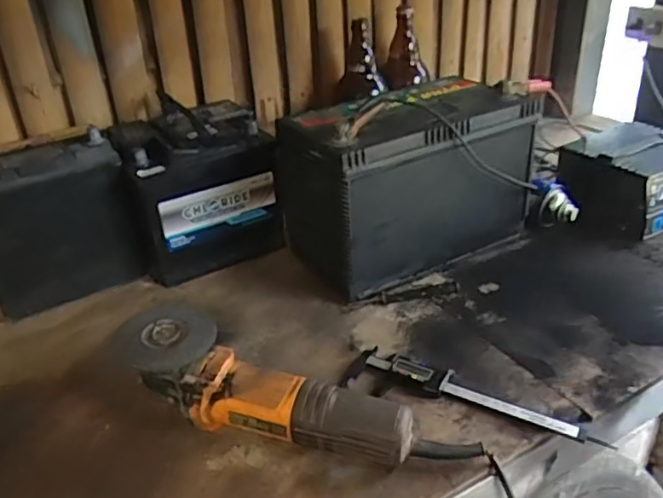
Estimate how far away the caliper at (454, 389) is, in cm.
61.2
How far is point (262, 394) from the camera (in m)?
0.539
